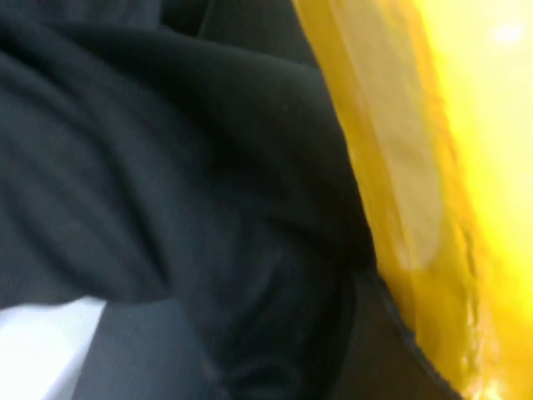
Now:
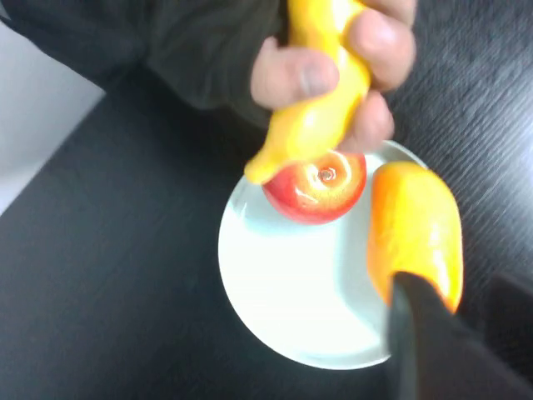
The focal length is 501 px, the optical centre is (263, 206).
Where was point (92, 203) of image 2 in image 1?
[164, 354]
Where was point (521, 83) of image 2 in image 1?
out of view
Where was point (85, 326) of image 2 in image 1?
out of view
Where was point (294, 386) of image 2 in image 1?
out of view
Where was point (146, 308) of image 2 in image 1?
out of view
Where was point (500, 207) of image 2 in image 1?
out of view
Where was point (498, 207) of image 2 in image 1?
out of view
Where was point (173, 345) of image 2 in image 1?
out of view
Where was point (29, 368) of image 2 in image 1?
out of view
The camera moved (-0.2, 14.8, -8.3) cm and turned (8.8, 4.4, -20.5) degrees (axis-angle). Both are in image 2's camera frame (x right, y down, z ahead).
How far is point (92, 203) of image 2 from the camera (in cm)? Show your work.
Match in image 1: (164, 354)
Lens distortion: small
Without the rotation = (164, 354) rotated by (-8.8, -4.4, 20.5) degrees = (54, 389)
Shift in y = 389 - 203 = 186 px
Pixels from centre = 389 - 206 = 183 px
Depth = (focal length × move down - pixels from centre × move ahead) / shift = (501 × 14.8 - 183 × (-8.3)) / 186 = (7414.8 - (-1518.9)) / 186 = 8933.7 / 186 = 48.0 cm
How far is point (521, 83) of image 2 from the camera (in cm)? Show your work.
Match in image 1: out of view, so can't triangulate
Depth ≈ 37.9 cm
